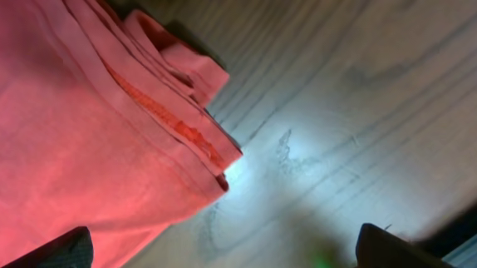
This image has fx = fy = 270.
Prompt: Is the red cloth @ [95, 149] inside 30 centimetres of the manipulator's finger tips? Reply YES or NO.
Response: YES

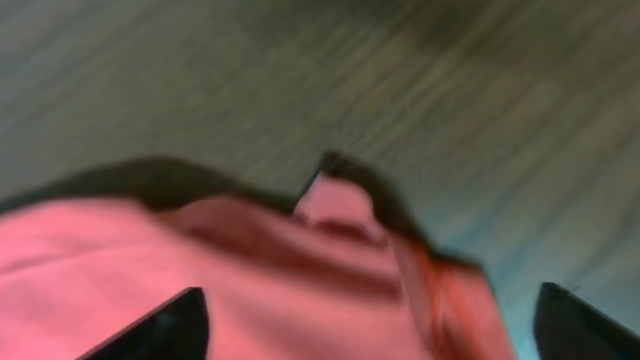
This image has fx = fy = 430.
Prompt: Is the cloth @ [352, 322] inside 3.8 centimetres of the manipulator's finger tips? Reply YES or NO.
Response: NO

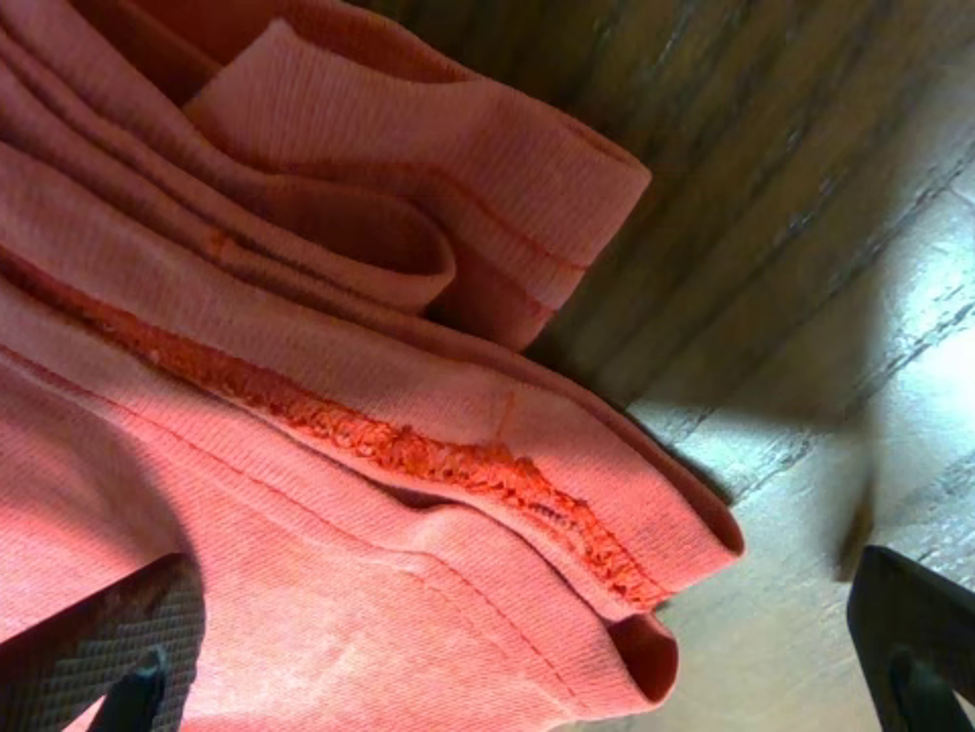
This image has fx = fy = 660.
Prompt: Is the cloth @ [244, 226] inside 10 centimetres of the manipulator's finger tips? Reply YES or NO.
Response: YES

